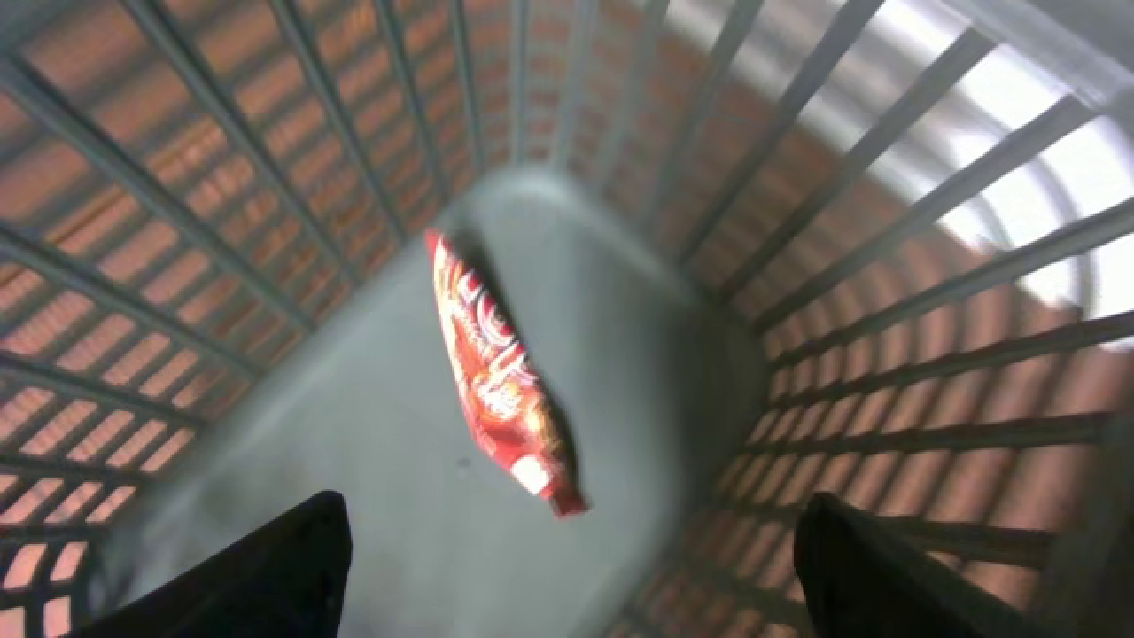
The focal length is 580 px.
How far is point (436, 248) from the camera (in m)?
0.31
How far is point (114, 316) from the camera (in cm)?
21.1
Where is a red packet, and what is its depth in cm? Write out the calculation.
Location: (509, 419)
Edges: (433, 231), (542, 497)
Apparent size = √((542 - 433)² + (497 - 231)²) = 287 px
Physical size ≈ 15.2 cm
Depth = focal length × physical size / apparent size = 580 × 15.2 / 287 = 30.7 cm
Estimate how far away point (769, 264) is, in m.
0.31
